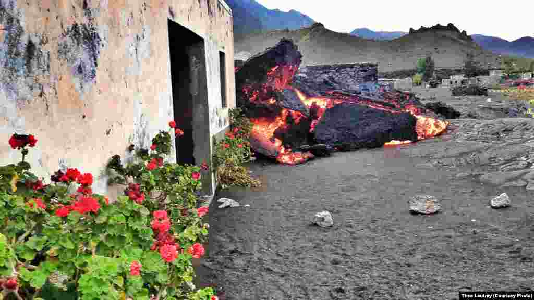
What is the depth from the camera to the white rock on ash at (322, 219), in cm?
488.7
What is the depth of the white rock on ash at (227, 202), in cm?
584.0
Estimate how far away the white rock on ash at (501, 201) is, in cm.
492.6
